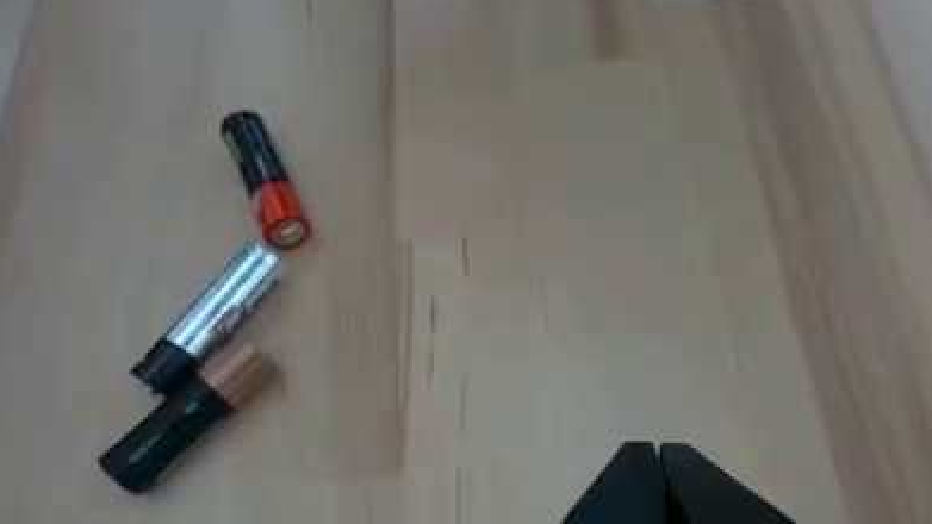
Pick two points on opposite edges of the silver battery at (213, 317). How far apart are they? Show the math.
Physical size ≈ 4.9 cm
Edges: (150, 386), (273, 253)
Size in the image = sqrt((273 - 150)^2 + (386 - 253)^2) = 181 px
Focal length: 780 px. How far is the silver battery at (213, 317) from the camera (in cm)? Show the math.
Distance = focal length * physical size / size in the image = 780 * 4.9 / 181 = 21.1 cm
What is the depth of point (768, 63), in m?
0.261
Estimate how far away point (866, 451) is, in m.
0.199
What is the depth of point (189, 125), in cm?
26.0
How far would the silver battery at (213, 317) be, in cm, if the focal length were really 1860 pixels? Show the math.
Distance = focal length * physical size / size in the image = 1860 * 4.9 / 181 = 50.4 cm
